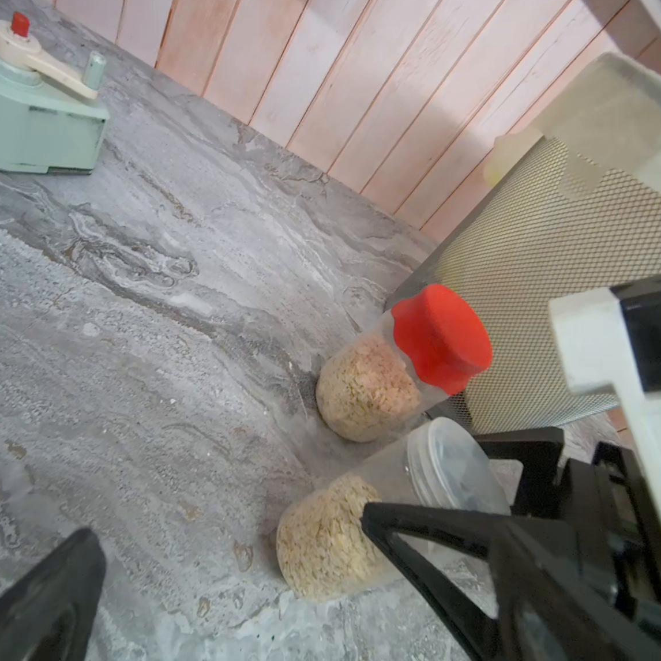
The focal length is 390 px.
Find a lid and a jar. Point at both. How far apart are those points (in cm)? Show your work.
Lid: pixel (440, 335), depth: about 24.3 cm
Jar: pixel (413, 359), depth: about 26.0 cm
Gap in the image plane: about 2.0 cm
Depth gap = 26.0 - 24.3 = 1.7 cm
Straight-line distance = sqrt(gap in the image plane^2 + depth gap^2) = sqrt(2.0^2 + 1.7^2) = 2.6 cm
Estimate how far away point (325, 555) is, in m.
0.20
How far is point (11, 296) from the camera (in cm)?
23.8
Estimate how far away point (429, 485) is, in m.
0.16
